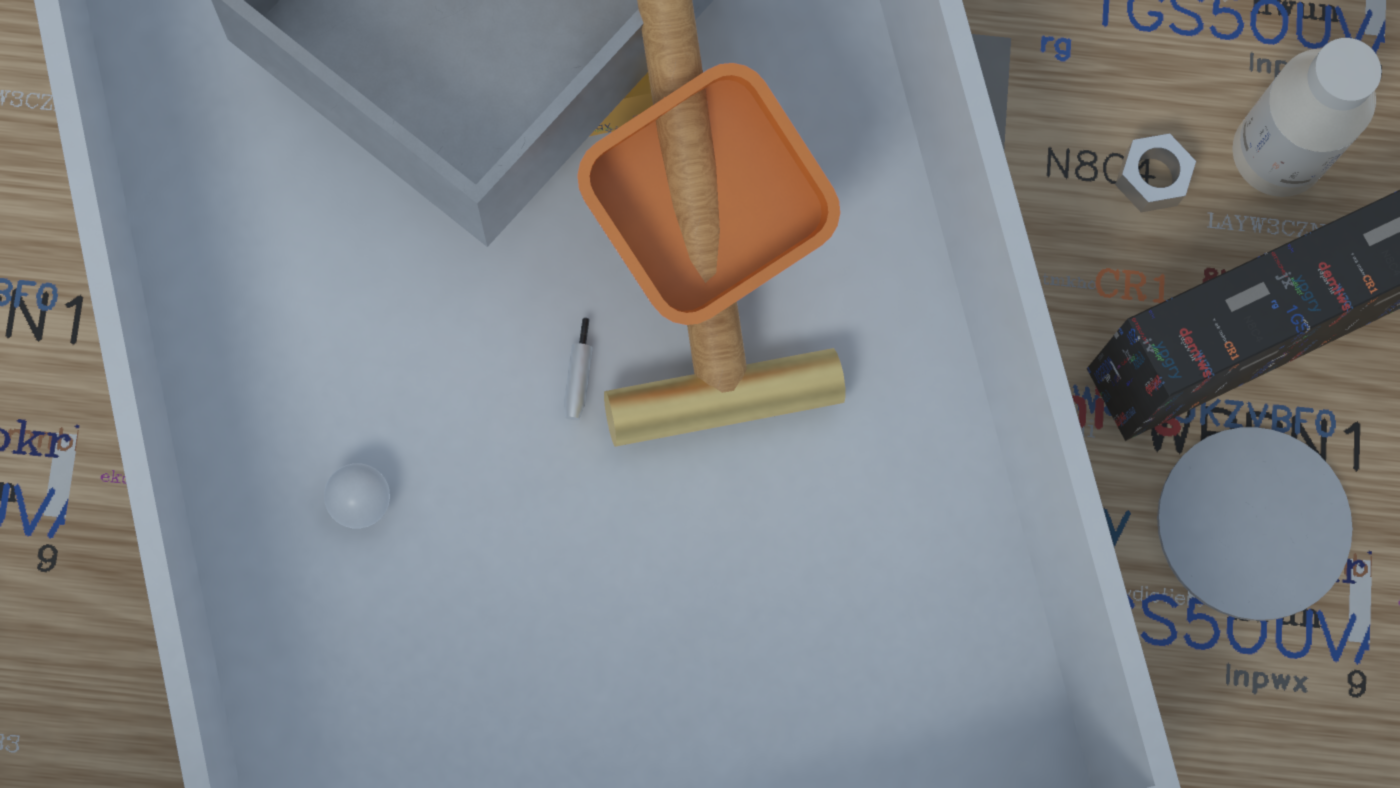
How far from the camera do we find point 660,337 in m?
1.218

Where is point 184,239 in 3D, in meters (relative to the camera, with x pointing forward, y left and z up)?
(1.217, 0.246, 0.074)

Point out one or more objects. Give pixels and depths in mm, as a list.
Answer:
- coaster (1254, 524): 1211 mm
- nut (1167, 156): 1246 mm

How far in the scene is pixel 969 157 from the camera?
1.148 meters

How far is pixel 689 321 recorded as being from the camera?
1.138 m

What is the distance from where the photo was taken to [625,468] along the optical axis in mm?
1202

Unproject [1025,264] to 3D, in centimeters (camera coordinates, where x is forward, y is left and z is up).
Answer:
(111.3, -14.2, 5.6)

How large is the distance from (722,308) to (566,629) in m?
0.170

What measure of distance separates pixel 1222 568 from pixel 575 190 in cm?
35.7

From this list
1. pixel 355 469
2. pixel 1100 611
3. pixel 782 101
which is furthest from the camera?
pixel 782 101

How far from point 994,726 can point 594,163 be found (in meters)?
0.319

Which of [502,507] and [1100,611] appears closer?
[1100,611]

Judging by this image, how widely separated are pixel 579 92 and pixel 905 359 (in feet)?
0.685

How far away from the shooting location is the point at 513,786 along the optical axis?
3.820 ft

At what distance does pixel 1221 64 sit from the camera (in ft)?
4.166

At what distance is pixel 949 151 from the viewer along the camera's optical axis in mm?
1185

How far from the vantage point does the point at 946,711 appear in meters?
1.183

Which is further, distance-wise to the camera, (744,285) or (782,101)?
(782,101)
